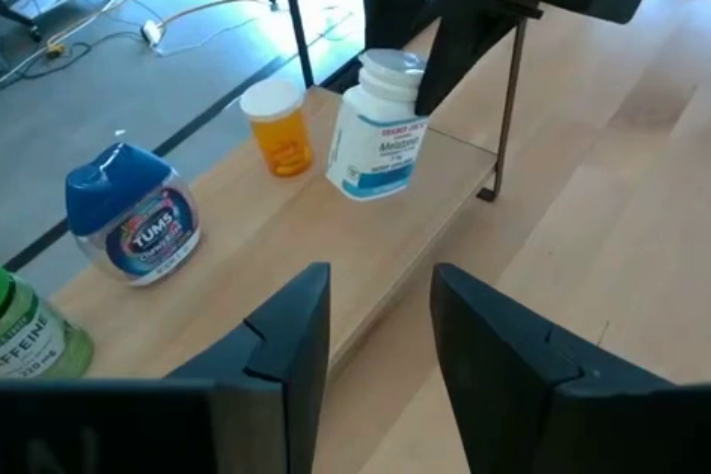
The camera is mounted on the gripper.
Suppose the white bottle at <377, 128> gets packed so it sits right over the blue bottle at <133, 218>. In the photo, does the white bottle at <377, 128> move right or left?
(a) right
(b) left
(b)
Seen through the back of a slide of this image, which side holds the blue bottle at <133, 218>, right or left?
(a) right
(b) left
(a)
